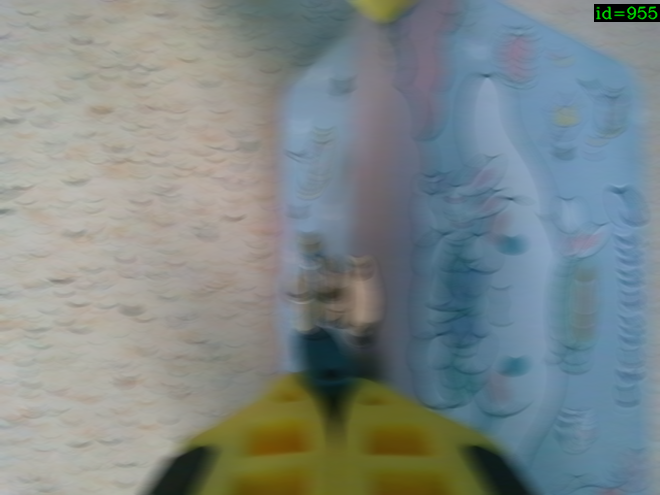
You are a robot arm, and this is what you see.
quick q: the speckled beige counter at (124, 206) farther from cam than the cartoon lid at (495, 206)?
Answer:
yes
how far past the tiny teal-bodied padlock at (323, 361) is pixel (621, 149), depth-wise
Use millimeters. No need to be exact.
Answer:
62 millimetres
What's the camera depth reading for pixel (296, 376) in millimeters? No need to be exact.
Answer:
89 millimetres
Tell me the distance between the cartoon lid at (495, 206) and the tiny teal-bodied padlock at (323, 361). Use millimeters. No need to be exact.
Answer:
67 millimetres
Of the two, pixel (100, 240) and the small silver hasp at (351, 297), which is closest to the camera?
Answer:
the small silver hasp at (351, 297)
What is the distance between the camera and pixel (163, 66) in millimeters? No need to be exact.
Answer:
145 millimetres
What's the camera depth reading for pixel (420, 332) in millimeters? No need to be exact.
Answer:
101 millimetres
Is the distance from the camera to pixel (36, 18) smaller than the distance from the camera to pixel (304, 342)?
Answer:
no
